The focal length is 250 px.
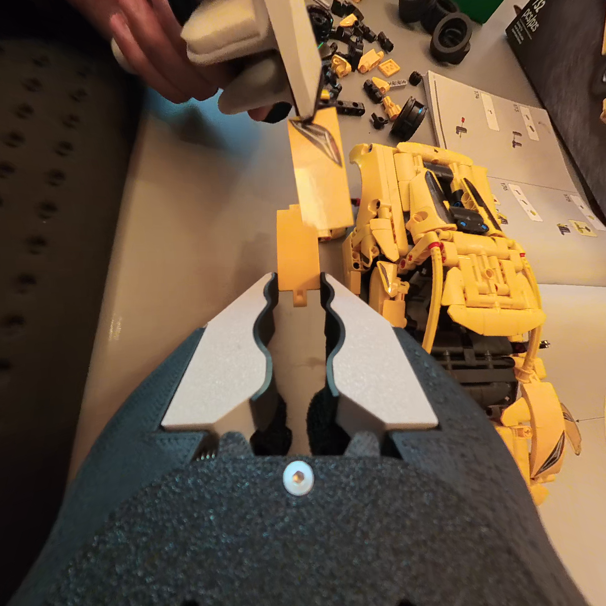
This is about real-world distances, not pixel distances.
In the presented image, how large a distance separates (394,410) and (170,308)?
0.147m

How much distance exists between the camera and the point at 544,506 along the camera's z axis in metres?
0.188

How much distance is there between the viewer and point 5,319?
4.85 inches

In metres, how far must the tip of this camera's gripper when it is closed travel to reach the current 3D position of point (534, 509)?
0.126

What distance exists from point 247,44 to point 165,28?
7.0 cm

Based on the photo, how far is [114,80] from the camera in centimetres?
17.7

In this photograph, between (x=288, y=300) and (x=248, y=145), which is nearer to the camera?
(x=288, y=300)

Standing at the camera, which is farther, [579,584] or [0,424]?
[579,584]

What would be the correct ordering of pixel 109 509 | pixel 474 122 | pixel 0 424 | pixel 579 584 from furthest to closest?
pixel 474 122, pixel 579 584, pixel 0 424, pixel 109 509

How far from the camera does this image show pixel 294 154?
0.113 m

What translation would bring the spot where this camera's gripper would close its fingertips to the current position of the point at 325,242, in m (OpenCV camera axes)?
(0.019, -0.034, 0.054)

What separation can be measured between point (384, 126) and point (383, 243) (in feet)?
0.588

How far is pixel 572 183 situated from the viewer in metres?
0.309

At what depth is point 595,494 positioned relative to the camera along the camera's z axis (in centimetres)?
20.1

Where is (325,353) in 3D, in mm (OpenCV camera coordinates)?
(16, 36, 179)

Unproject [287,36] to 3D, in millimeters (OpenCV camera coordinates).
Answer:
(-6, -109, 104)

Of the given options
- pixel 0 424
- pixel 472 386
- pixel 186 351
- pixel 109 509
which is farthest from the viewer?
pixel 472 386

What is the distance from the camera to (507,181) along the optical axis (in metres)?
0.278

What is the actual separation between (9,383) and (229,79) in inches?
8.10

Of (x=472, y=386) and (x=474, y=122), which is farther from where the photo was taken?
(x=474, y=122)

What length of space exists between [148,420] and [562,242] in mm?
358

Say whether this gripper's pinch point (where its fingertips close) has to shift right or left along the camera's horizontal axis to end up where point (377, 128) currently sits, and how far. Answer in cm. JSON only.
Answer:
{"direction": "right", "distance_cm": 7.6}

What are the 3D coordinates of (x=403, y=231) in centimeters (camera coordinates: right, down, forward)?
(6.6, -4.7, 16.7)

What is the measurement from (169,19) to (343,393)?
0.211 metres

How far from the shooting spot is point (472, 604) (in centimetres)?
3.6

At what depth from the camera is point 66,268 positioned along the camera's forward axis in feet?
0.453

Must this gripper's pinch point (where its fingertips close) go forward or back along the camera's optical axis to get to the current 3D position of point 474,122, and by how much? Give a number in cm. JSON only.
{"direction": "forward", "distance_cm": 14.2}
